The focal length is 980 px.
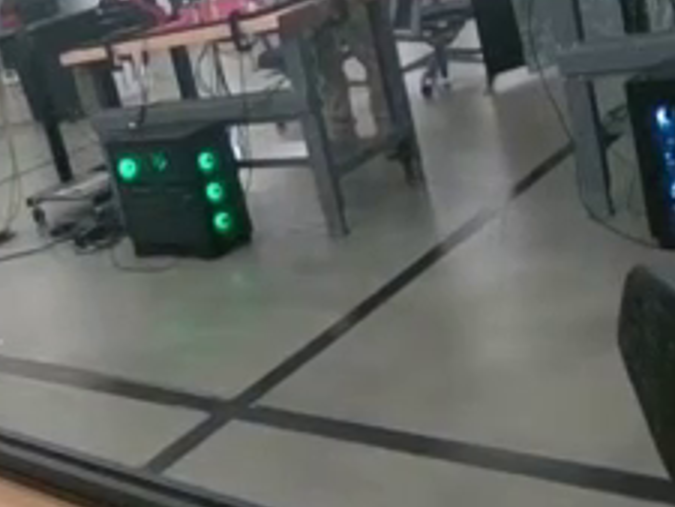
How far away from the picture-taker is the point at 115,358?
296.6cm

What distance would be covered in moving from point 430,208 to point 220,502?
10.529 feet

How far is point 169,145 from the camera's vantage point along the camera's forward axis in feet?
11.37

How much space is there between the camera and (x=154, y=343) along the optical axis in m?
3.00

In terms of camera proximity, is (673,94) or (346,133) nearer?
(673,94)

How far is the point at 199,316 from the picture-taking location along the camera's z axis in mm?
3144

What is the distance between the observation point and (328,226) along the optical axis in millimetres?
3651

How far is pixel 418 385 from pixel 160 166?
1.51 meters

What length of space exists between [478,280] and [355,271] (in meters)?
0.44

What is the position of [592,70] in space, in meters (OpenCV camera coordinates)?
(0.746, -0.549, 2.989)

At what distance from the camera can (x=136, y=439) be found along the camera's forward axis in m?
2.45

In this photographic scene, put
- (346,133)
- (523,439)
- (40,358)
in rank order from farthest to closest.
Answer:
(346,133)
(40,358)
(523,439)

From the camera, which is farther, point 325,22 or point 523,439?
point 325,22

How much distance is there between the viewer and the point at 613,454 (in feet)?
6.59

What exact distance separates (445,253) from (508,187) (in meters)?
0.60

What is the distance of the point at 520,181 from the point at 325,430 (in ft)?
5.64

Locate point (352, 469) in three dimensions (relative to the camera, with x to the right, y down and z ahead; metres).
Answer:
(0.023, 0.452, 2.138)

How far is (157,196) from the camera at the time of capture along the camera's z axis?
140.60 inches

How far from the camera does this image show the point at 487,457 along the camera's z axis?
207.7cm

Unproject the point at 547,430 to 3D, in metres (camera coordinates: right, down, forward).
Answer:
(0.421, 0.358, 2.131)

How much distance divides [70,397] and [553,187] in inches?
73.12

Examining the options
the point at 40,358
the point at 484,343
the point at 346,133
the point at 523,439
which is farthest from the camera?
the point at 346,133

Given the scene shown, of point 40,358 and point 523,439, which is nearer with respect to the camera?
point 523,439
